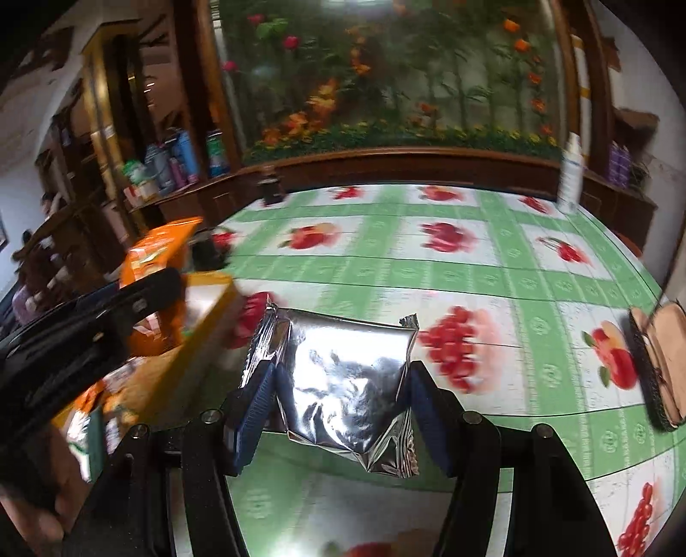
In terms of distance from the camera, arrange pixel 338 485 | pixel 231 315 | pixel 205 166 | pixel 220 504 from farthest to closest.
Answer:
pixel 205 166 → pixel 231 315 → pixel 338 485 → pixel 220 504

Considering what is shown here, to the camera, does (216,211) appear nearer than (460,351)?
No

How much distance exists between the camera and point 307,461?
0.15 m

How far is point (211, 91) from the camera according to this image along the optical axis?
3.228 feet

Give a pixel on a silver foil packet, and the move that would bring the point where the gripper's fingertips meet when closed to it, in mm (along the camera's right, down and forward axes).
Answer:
(343, 381), offset (1, -2, -26)

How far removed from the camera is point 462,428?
0.07 meters

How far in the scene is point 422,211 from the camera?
42.8 cm

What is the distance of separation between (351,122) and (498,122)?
2.353 feet

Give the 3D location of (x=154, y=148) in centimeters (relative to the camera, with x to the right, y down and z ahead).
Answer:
(-115.9, -92.9, 115.5)

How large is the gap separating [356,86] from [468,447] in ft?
4.34

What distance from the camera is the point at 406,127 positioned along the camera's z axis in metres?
1.02

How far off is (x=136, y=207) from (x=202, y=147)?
2.434 feet

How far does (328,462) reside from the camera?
0.497 ft

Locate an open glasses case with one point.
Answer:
[656, 368]

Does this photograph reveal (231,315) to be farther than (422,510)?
Yes

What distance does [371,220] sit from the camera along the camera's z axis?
0.42m

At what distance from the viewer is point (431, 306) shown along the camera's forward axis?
0.813 ft

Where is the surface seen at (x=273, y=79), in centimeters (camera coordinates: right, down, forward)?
(-33.1, -109.4, 96.6)

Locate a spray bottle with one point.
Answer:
(570, 171)

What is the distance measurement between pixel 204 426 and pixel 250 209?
0.59 meters
